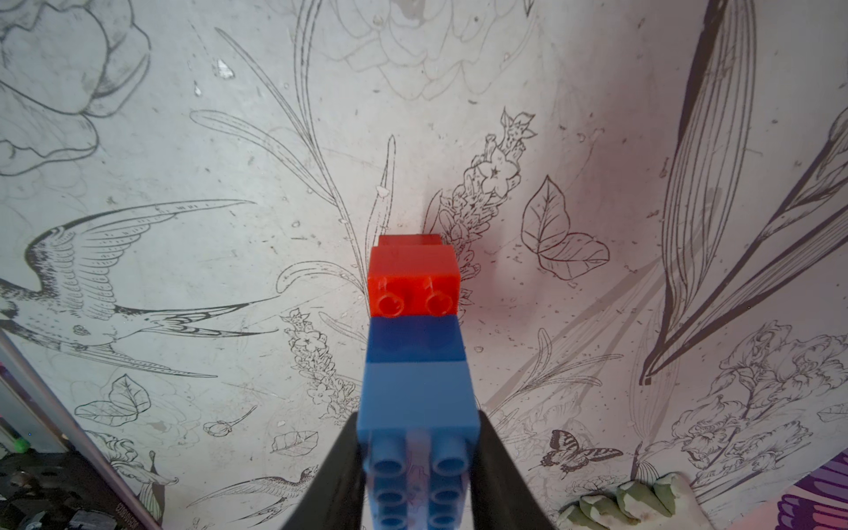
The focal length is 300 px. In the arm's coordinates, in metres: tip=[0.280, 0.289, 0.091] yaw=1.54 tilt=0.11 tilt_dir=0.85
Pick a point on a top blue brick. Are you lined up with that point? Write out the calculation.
Top blue brick: at (418, 394)
Spot straight below the gripper: (418, 430)
Offset right in the picture ≈ 0.000 m
Offset up in the picture ≈ 0.018 m
Picture right, in the arm's axes = (cos(yaw), sin(yaw)) = (cos(1.54), sin(1.54)) = (0.031, 1.000)
Picture up, in the arm's axes = (-sin(yaw), cos(yaw)) = (-1.000, 0.031)
Move = offset right * picture right + offset up * picture up = 0.000 * (0.031, 1.000) + 0.018 * (-1.000, 0.031) = (-0.018, 0.001) m
Goal = tip + move = (0.280, 0.289) + (-0.018, 0.001) = (0.262, 0.290) m
Distance to move = sqrt((-0.018)^2 + 0.001^2) = 0.018 m
Lined up (within 0.02 m)? 0.018 < 0.02, so yes
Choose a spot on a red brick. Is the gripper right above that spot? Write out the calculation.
Red brick: at (414, 284)
Spot straight below the gripper: (418, 430)
Offset right in the picture ≈ 0.001 m
Offset up in the picture ≈ 0.033 m
Picture right, in the arm's axes = (cos(yaw), sin(yaw)) = (cos(1.54), sin(1.54)) = (0.031, 1.000)
Picture up, in the arm's axes = (-sin(yaw), cos(yaw)) = (-1.000, 0.031)
Move = offset right * picture right + offset up * picture up = 0.001 * (0.031, 1.000) + 0.033 * (-1.000, 0.031) = (-0.033, 0.002) m
Goal = tip + move = (0.280, 0.289) + (-0.033, 0.002) = (0.247, 0.291) m
Distance to move = sqrt((-0.033)^2 + 0.002^2) = 0.033 m
Lined up (within 0.02 m)? 0.033 >= 0.02, so no
